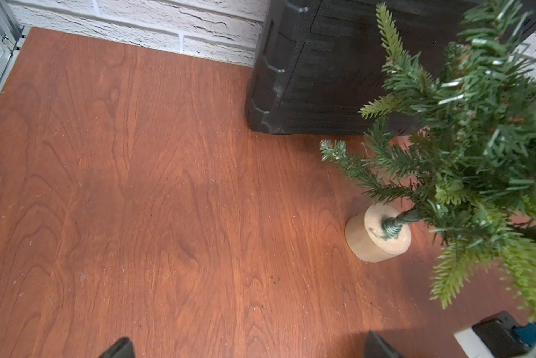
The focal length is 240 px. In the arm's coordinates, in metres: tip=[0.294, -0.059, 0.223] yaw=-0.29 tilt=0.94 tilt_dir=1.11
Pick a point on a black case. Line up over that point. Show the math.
Black case: at (317, 76)
Spot straight below the gripper: (211, 336)
Gap right in the picture ≈ 0.110 m
Gap up in the picture ≈ 0.288 m
Picture right, in the arm's axes = (cos(yaw), sin(yaw)) = (cos(-0.29), sin(-0.29)) = (0.958, -0.286)
Picture up, in the arm's axes = (-sin(yaw), cos(yaw)) = (0.286, 0.958)
Move = gap right × picture right + gap up × picture up = 0.110 × (0.958, -0.286) + 0.288 × (0.286, 0.958) = (0.188, 0.244) m
Goal = tip + move = (0.294, -0.059) + (0.188, 0.244) = (0.482, 0.185) m
Length of the move = √(0.188² + 0.244²) = 0.308 m
Lined up to begin with (within 0.02 m)? 0.308 ≥ 0.02, so no
